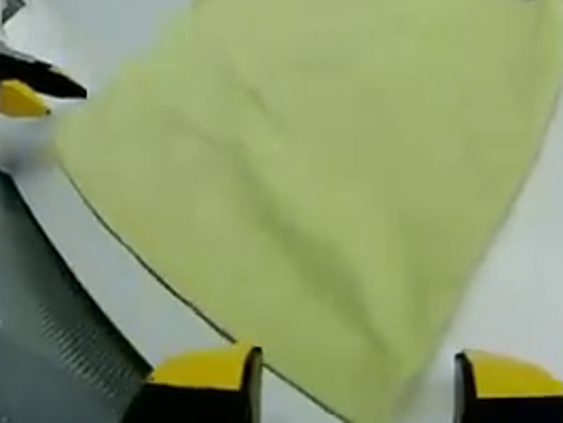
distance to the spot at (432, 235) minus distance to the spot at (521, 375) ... 2.4 in
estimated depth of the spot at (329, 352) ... 5.6 in
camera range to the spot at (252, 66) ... 10.8 in
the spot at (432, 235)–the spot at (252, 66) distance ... 6.9 in
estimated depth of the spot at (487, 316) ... 5.0 in
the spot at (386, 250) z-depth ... 6.1 in
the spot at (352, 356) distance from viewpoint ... 5.4 in
